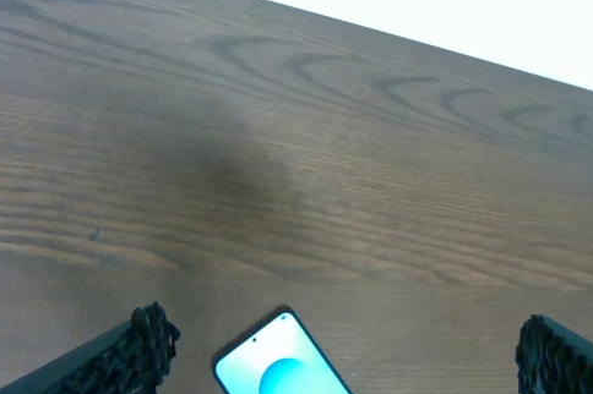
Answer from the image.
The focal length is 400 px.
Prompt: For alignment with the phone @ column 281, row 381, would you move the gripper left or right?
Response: left

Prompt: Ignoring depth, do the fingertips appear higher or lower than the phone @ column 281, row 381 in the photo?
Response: higher

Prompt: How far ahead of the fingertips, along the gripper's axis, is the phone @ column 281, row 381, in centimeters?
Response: 14.0

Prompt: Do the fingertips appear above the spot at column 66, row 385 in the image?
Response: yes

